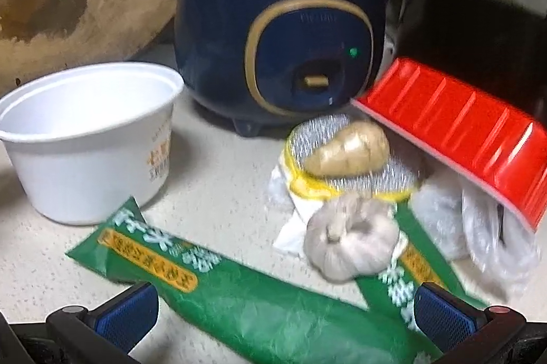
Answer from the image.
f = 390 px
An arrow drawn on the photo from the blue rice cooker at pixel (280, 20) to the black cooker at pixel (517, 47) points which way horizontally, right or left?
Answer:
Right
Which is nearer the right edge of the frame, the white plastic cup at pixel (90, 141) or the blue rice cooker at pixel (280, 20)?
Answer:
The blue rice cooker
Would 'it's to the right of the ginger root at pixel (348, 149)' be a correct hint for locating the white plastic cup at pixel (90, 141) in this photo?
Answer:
No
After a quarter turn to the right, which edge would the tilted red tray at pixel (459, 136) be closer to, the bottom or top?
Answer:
Bottom
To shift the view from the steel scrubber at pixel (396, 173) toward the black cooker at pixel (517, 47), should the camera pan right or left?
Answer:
Right
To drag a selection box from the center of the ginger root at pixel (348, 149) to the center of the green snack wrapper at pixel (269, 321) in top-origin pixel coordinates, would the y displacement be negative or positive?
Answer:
Positive
